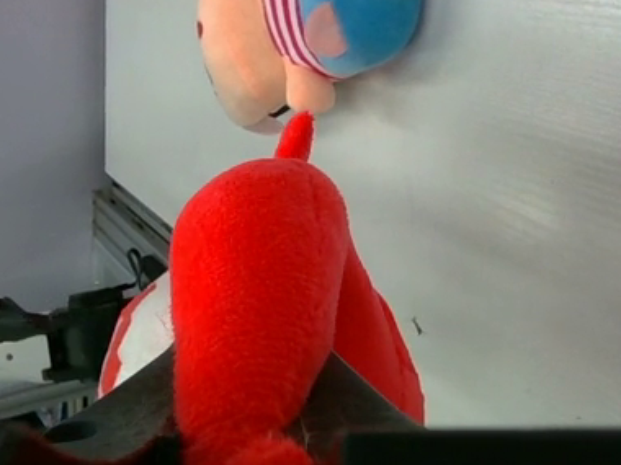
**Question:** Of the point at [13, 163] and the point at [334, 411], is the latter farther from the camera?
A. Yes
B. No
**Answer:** B

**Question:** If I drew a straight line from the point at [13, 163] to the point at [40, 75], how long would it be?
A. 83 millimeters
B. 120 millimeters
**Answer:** B

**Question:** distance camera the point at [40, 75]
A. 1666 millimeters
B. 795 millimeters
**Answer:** B

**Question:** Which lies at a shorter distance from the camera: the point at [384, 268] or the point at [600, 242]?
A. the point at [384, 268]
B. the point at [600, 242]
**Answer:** B

